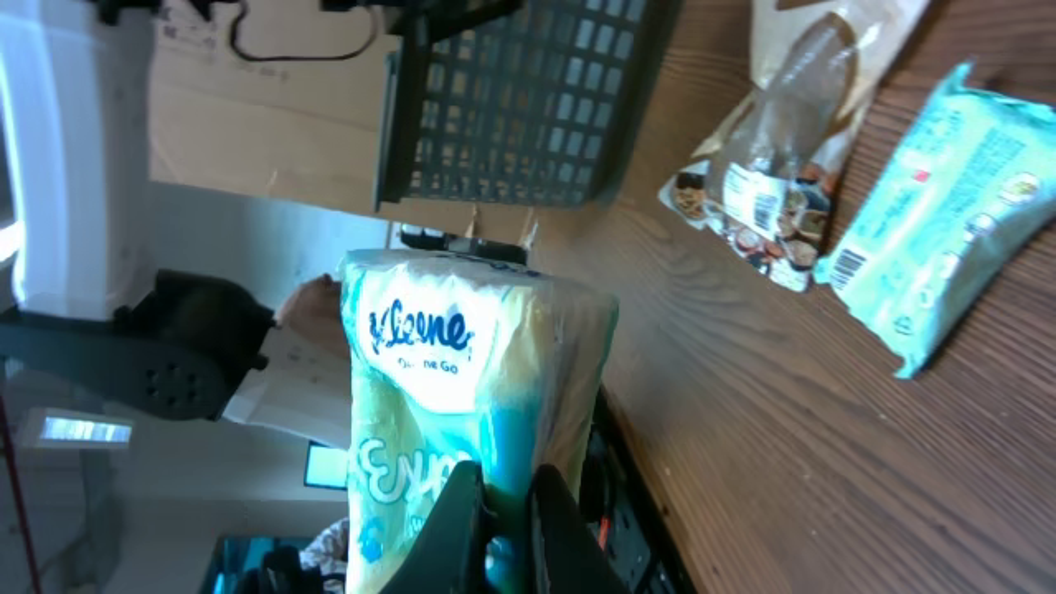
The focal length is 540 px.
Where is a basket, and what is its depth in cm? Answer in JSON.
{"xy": [518, 96], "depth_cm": 54.7}
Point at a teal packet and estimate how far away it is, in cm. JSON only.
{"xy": [959, 205], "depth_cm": 22.5}
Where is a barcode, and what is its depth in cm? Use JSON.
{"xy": [848, 263], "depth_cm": 28.1}
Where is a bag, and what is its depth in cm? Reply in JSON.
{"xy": [482, 335], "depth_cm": 9.2}
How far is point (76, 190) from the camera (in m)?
0.293
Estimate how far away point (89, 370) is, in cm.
32.8
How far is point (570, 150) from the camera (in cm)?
59.2
